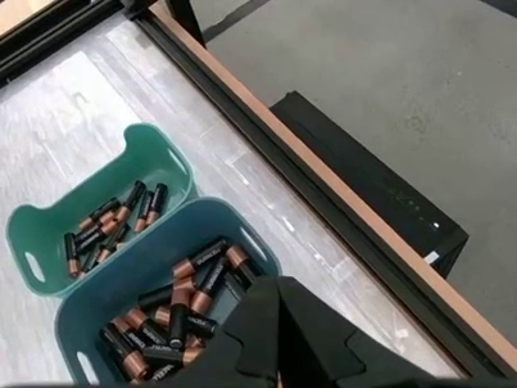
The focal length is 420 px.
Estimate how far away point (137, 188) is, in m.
0.393
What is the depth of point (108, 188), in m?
0.392
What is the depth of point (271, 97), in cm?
155.5
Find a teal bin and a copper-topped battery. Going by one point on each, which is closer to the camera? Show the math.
Teal bin: at (152, 162), depth ≈ 39.2 cm
Copper-topped battery: at (214, 248), depth ≈ 33.9 cm
Comparison: 33.9 < 39.2
Answer: copper-topped battery
